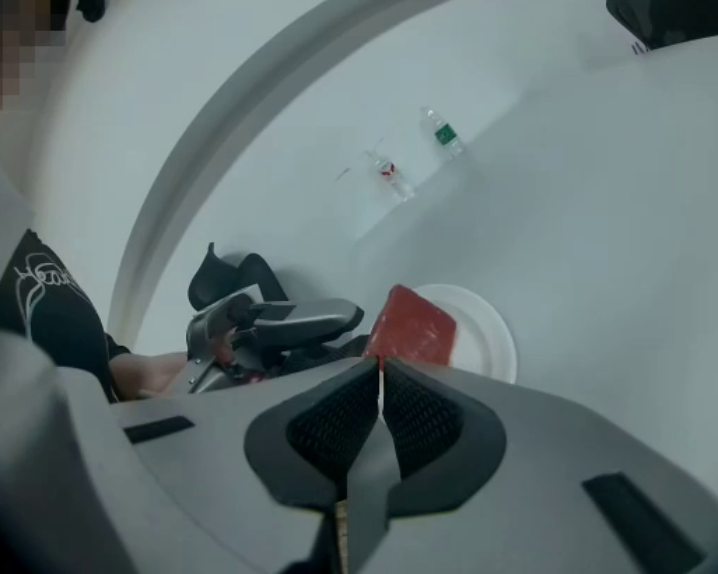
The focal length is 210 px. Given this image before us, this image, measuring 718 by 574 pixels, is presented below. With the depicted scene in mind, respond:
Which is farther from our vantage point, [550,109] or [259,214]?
[259,214]

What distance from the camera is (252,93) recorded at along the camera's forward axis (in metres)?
0.559

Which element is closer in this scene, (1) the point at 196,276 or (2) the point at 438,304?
(2) the point at 438,304

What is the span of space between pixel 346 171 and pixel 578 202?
0.707 m

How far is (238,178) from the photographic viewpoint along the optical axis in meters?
0.703

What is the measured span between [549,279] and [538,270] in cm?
1.7

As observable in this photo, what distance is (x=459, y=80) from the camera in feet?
1.741

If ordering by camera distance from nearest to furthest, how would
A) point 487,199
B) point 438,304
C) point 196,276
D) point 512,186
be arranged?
point 438,304, point 512,186, point 487,199, point 196,276

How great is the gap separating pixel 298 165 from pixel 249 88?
1.173 feet

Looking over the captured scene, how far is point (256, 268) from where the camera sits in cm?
73.2

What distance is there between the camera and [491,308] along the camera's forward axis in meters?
0.135

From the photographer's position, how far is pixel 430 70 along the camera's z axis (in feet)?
1.717

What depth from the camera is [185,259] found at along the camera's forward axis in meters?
0.837

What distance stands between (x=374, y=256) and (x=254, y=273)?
18.89 inches

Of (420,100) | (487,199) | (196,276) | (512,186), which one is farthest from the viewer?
(196,276)

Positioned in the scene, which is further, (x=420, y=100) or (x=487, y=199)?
(x=420, y=100)

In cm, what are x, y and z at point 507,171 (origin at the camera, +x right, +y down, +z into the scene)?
(26.7, -20.5, 29.3)

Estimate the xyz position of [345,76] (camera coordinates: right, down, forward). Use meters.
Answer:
(-0.073, -0.747, 0.547)

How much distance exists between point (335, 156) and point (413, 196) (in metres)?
0.322

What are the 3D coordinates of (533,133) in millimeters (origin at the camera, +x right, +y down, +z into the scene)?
(369, -319, 289)

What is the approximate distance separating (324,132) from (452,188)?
520 mm

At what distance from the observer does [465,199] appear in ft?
1.153

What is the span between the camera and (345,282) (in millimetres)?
891
